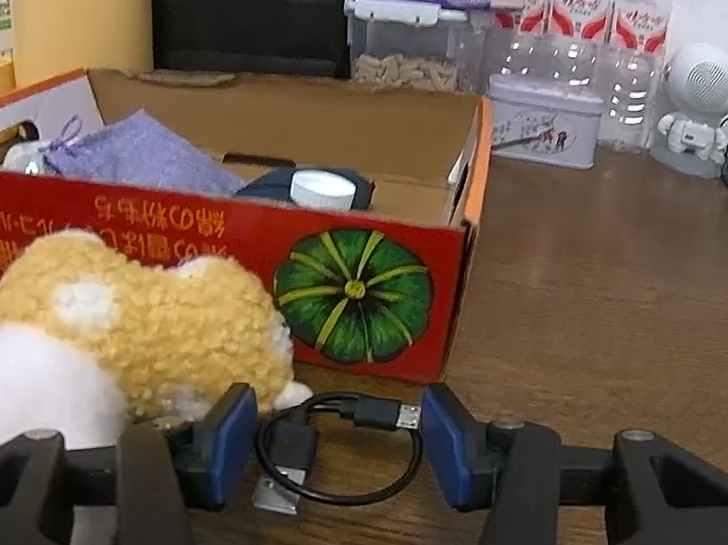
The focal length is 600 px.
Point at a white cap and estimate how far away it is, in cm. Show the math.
Pixel: (318, 190)
Edges: (290, 186), (354, 193)
Size in the image = √((354 − 290)² + (193 − 186)²) = 64 px
True size ≈ 3.0 cm
Depth = focal length × true size ÷ size in the image = 600 × 3.0 ÷ 64 = 28.1 cm
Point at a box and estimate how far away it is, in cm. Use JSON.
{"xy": [419, 147], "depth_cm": 41.0}
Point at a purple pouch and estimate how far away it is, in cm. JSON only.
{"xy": [136, 151], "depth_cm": 31.5}
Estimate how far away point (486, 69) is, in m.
0.526
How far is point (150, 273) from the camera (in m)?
0.183
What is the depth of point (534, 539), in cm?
6.3
